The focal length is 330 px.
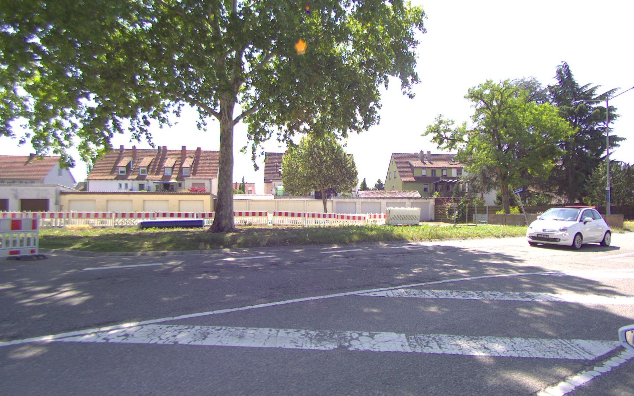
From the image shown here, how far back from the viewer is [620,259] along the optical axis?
348 inches

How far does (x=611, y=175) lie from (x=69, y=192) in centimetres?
5271

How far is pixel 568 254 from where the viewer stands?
9.73 metres

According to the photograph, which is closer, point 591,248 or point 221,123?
point 591,248

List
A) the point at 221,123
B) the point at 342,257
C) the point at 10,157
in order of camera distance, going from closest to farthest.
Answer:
the point at 342,257 < the point at 221,123 < the point at 10,157

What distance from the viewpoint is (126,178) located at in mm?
52008

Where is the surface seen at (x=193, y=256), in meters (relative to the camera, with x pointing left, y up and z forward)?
(3.31, -1.43, 8.53)

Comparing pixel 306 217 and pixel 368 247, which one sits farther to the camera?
pixel 306 217

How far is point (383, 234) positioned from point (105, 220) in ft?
57.7

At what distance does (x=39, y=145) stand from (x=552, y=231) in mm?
21689

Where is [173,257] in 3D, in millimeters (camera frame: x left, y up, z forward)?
(3757, -1417, 8394)

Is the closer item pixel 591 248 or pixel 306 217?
pixel 591 248

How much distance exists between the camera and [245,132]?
57.2 ft

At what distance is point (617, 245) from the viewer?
39.5ft

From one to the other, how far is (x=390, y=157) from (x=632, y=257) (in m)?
53.9

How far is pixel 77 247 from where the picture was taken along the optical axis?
32.2 ft

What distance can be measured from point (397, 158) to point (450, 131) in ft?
84.8

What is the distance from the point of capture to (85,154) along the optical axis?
630 inches

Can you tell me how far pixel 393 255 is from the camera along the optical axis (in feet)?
29.9

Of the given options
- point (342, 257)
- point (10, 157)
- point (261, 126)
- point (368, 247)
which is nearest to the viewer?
point (342, 257)

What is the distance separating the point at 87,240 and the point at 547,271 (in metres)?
13.2

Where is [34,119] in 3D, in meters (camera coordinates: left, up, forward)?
(10.94, 2.97, 12.48)

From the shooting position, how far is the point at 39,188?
29.3m
